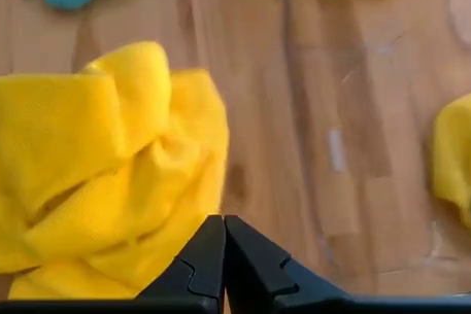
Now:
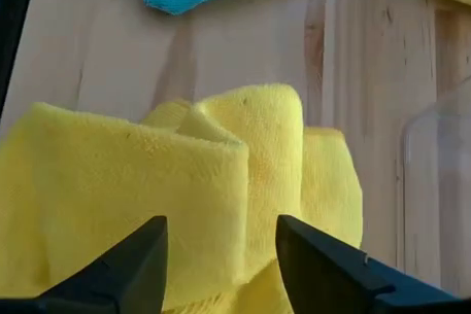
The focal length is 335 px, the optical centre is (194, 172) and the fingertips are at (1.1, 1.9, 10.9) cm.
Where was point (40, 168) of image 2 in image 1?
out of view
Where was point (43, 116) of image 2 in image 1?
out of view
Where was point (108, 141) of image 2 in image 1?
[27, 87]
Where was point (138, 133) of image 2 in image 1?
[46, 79]
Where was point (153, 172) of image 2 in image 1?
[57, 100]
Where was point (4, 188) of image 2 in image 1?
out of view
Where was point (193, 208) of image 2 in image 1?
[85, 116]
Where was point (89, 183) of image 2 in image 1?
[20, 117]
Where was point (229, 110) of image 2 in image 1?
[111, 62]
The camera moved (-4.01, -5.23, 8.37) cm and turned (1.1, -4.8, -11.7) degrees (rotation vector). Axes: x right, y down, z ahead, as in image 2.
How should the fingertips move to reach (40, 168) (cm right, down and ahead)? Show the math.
In image 1: out of view, so can't triangulate
Depth ≈ 13.4 cm
Right of the camera = (x − centre x) × depth ÷ focal length = (40 − 194) × 13.4 ÷ 335 = -6.2 cm
Down from the camera = (y − centre y) × depth ÷ focal length = (168 − 172) × 13.4 ÷ 335 = -0.2 cm
From the fingertips = (right, down, depth) − fingertips = (-6.2, -0.2, 13.4) − (1.1, 1.9, 10.9) = (-7.3, -2.1, 2.5) cm
Between the fingers? no
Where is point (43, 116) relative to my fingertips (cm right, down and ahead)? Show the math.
In image 1: out of view, so can't triangulate
Depth ≈ 13.2 cm
Right of the camera = (x − centre x) × depth ÷ focal length = (43 − 194) × 13.2 ÷ 335 = -5.9 cm
Down from the camera = (y − centre y) × depth ÷ focal length = (116 − 172) × 13.2 ÷ 335 = -2.2 cm
From the fingertips = (right, down, depth) − fingertips = (-5.9, -2.2, 13.2) − (1.1, 1.9, 10.9) = (-7.0, -4.1, 2.3) cm
Between the fingers? no
